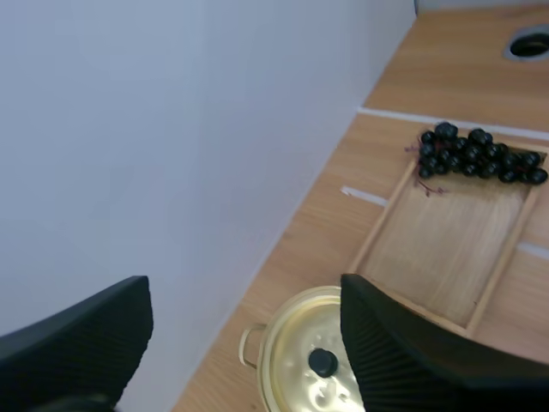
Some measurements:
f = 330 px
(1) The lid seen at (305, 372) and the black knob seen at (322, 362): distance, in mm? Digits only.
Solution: 40
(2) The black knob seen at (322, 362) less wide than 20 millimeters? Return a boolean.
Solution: False
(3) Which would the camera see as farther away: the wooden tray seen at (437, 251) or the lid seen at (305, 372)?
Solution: wooden tray
